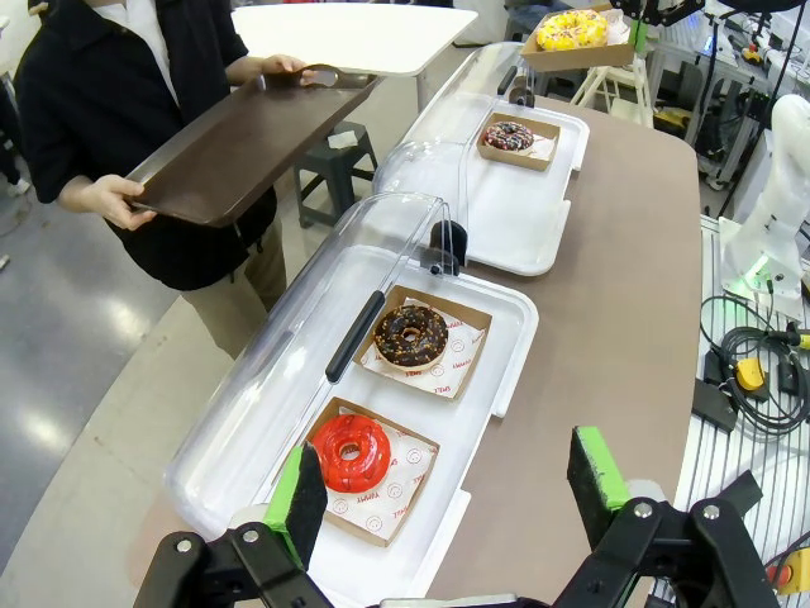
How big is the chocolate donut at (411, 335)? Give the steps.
Actual size: about 9.6 cm
Opposite edges: (373, 337), (447, 337)
Size in the image = 447 - 373 = 74 px
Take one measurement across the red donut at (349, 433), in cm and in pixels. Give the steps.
Actual size: about 9.3 cm
Opposite edges: (342, 414), (365, 491)
Size in the image = sqrt((365 - 342)^2 + (491 - 414)^2) = 80 px
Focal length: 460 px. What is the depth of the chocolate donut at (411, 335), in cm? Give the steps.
Distance from the camera = focal length * actual size / size in the image = 460 * 9.6 / 74 = 59.7 cm
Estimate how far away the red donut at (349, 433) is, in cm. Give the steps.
Distance from the camera = focal length * actual size / size in the image = 460 * 9.3 / 80 = 53.5 cm
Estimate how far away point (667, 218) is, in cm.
79.1
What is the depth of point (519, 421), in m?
0.555
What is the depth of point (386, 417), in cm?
54.5
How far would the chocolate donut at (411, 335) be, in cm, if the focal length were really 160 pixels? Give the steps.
Distance from the camera = focal length * actual size / size in the image = 160 * 9.6 / 74 = 20.8 cm
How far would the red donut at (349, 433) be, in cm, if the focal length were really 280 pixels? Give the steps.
Distance from the camera = focal length * actual size / size in the image = 280 * 9.3 / 80 = 32.5 cm
